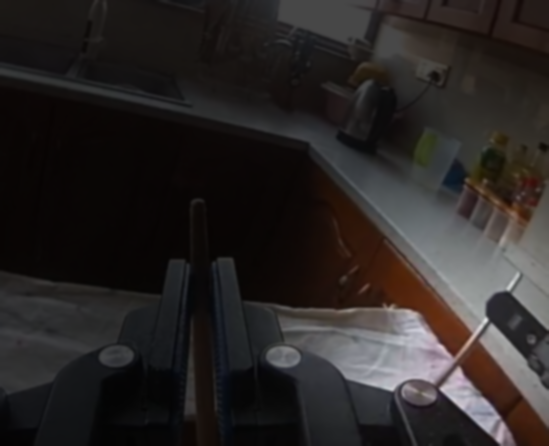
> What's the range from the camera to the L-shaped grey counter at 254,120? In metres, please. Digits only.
1.3
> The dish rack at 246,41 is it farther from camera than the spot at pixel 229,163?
Yes.
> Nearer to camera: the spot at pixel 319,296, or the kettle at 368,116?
spot at pixel 319,296
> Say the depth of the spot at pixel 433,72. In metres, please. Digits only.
1.6
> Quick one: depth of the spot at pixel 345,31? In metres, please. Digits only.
1.9
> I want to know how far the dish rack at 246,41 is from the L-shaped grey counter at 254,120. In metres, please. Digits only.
0.3
